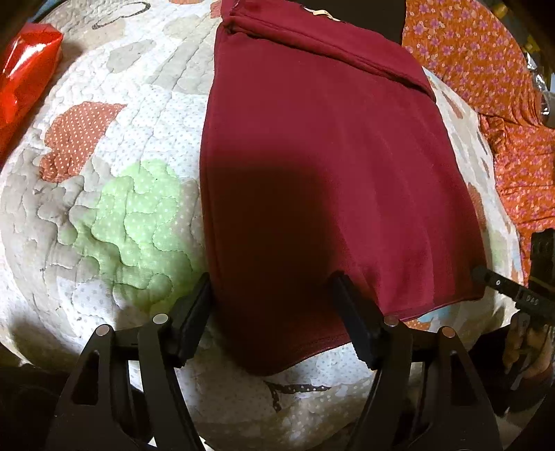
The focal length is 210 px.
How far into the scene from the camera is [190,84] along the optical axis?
15.2cm

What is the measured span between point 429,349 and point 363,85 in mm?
269

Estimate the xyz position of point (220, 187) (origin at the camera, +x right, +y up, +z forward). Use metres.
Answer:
(-0.033, 0.024, 0.126)

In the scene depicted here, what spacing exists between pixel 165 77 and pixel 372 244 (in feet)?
0.767

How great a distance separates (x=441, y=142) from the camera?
0.219 meters

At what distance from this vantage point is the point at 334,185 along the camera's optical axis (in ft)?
0.491

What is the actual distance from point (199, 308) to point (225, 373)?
48 mm

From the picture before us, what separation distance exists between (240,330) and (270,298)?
0.024 m

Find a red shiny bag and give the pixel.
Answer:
(24, 76)

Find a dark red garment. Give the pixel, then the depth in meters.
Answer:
(330,167), 0.154 meters

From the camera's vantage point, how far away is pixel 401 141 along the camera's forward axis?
195mm

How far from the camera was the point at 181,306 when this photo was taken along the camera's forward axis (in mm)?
82

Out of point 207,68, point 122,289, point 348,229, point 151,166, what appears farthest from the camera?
point 207,68

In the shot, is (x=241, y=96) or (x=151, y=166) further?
(x=241, y=96)

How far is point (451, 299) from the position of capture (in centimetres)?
15.6

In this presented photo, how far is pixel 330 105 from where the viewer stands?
0.581 feet

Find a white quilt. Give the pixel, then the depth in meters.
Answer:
(114, 194), 0.105 meters

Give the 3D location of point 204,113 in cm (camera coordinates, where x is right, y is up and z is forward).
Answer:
(-5.5, 8.9, 14.4)

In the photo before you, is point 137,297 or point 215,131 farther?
point 215,131

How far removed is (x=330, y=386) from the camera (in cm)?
12.3
